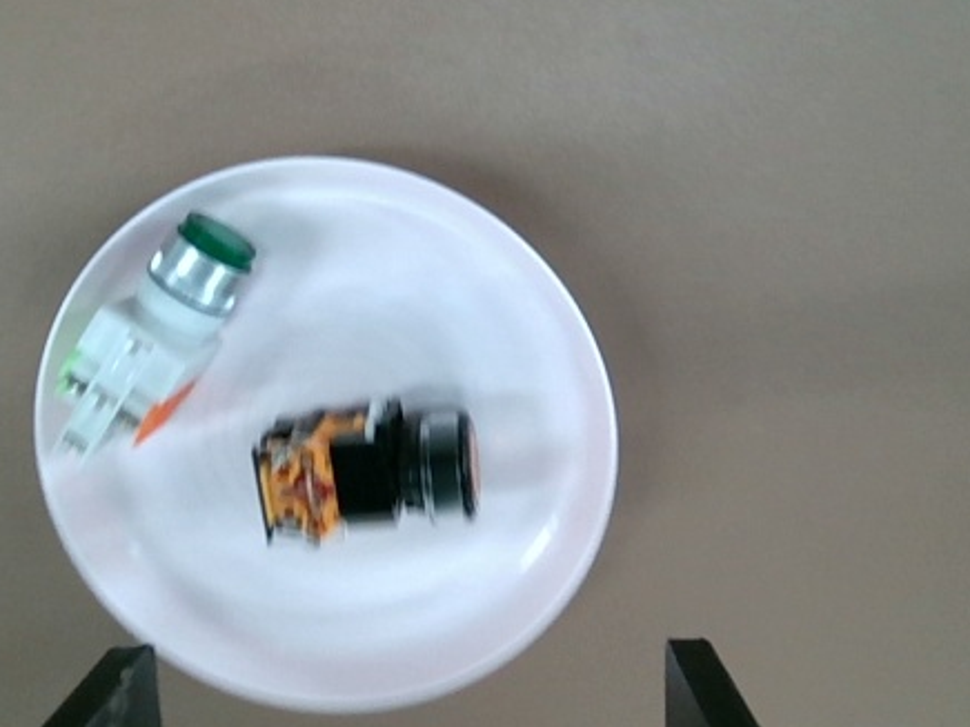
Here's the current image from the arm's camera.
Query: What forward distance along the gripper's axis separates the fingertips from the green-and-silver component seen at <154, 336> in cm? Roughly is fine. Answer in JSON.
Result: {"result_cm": 9}
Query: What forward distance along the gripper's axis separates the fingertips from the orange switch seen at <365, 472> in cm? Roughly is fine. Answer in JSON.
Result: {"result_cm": 10}
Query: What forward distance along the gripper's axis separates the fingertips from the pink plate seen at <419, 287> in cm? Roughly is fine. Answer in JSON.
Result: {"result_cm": 12}
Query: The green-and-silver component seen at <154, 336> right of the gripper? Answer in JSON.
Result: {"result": false}
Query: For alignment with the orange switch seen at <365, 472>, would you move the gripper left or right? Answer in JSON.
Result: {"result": "left"}
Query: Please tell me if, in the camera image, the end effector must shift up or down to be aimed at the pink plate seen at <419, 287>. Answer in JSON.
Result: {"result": "up"}
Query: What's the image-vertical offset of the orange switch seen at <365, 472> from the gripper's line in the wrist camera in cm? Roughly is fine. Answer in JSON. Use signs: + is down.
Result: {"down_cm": -1}
